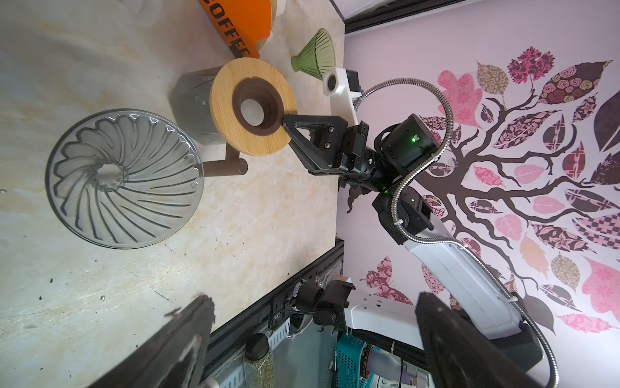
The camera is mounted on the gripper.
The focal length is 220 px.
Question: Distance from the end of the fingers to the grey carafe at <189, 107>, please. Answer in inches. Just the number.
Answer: 11.1

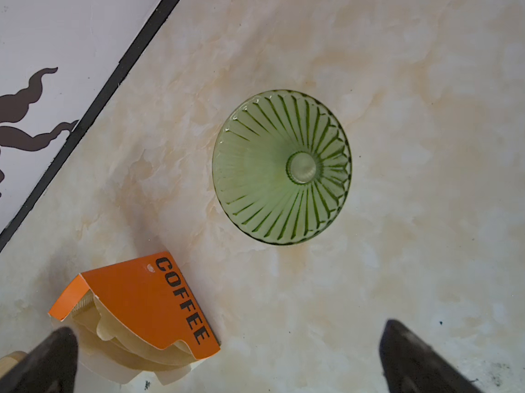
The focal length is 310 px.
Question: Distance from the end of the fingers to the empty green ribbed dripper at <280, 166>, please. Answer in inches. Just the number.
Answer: 6.3

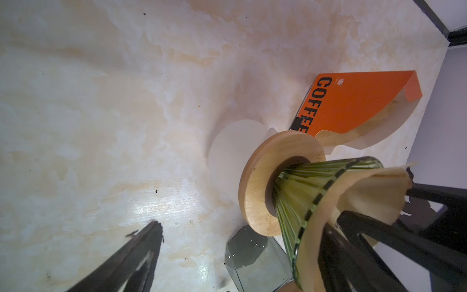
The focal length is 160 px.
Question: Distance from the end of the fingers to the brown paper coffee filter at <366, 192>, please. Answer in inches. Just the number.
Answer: 4.2

